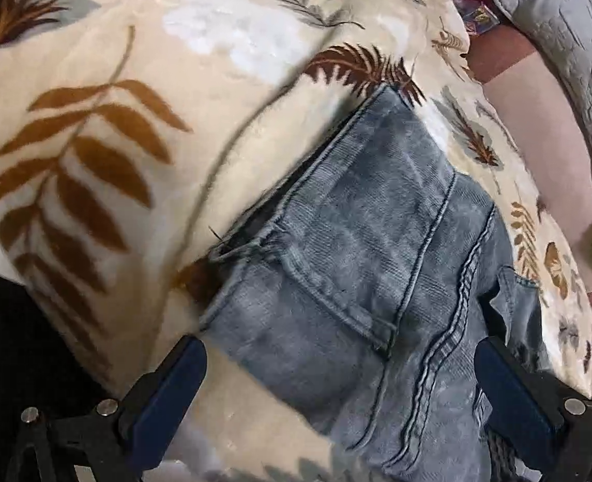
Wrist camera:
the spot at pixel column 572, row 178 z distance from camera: 50.2 cm
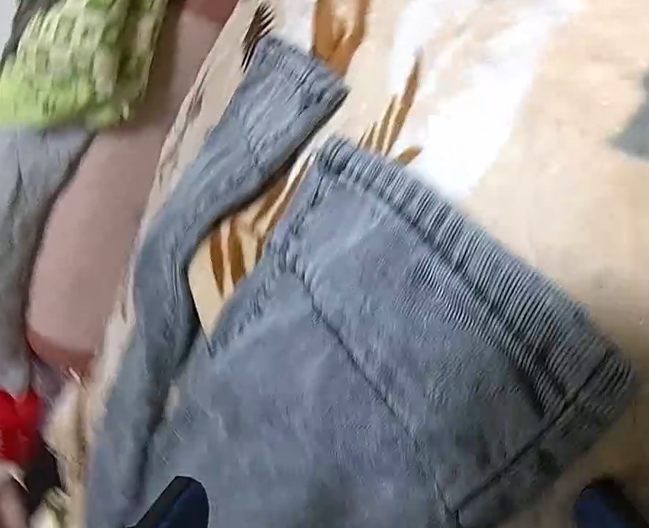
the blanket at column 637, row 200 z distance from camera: 9.4 cm
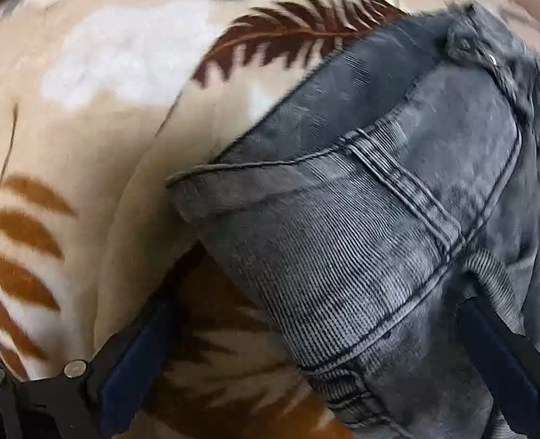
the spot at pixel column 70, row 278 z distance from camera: 11.4 cm
